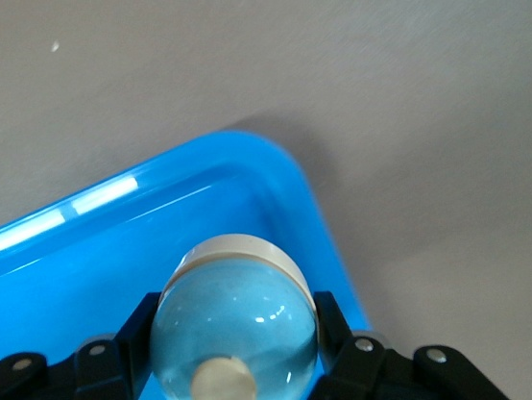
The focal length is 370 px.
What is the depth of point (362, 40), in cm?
18.2
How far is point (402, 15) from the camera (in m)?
0.179
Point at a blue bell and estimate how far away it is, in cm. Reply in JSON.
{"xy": [232, 313], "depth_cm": 11.6}
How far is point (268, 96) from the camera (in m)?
0.188
